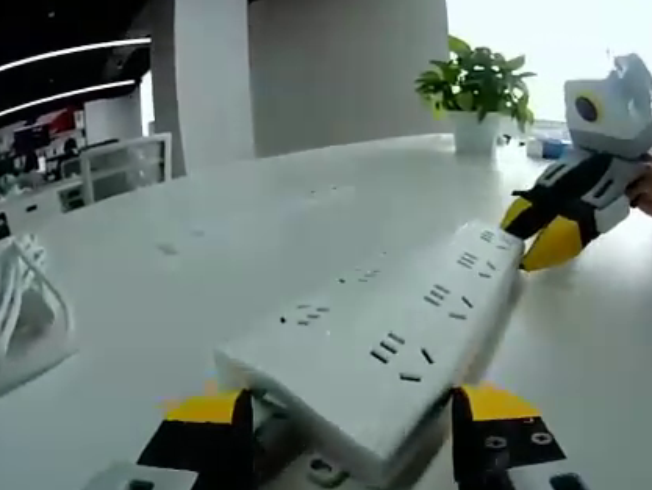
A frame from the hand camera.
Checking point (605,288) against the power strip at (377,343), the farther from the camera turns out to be point (605,288).
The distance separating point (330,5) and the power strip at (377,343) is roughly 325.8cm.
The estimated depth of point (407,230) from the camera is 32.1cm.
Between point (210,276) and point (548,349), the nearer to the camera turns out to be point (548,349).
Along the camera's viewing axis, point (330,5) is 248.3cm out.
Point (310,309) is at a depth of 13.9cm.
